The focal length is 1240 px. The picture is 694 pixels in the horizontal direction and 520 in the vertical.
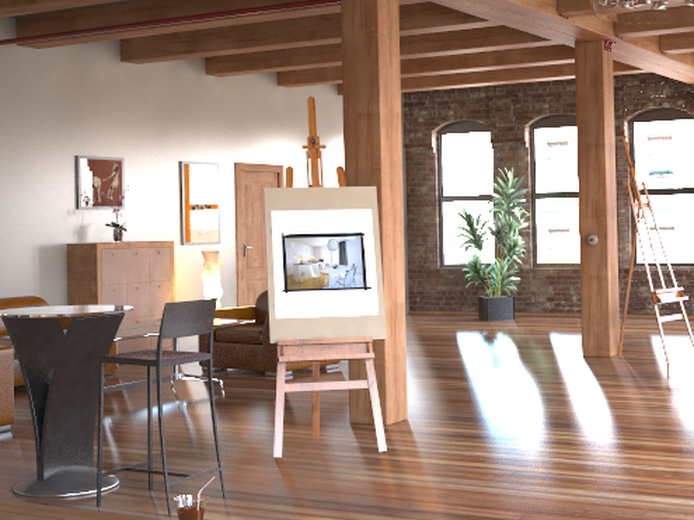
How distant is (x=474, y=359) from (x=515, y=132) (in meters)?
6.26

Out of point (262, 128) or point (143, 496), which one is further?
point (262, 128)

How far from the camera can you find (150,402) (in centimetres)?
636

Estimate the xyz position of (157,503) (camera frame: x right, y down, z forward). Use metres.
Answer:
(-0.91, 1.17, 6.09)

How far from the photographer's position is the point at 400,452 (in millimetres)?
7287

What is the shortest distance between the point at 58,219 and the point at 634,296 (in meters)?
8.14

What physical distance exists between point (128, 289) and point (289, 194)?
5510 millimetres

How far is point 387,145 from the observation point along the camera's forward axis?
27.1 ft

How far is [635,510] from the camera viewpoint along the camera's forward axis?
566cm

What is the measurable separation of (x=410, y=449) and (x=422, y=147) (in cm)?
1142

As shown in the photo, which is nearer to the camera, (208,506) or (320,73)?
(208,506)

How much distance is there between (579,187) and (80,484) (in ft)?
23.0

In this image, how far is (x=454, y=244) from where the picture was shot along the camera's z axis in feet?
60.3

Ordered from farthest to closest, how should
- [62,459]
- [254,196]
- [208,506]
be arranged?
[254,196] > [62,459] > [208,506]

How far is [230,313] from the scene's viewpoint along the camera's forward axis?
11.8 m

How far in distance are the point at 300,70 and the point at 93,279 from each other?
449 centimetres

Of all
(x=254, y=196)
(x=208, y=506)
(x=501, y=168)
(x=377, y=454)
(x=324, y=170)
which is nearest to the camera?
(x=208, y=506)

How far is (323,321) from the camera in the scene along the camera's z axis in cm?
740

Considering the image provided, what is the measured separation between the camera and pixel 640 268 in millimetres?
16754

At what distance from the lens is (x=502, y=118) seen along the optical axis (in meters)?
17.6

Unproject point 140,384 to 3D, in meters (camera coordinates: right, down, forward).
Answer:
(-1.61, 0.97, 9.85)

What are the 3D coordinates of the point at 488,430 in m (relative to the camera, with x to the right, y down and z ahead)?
(0.90, 1.09, 7.94)
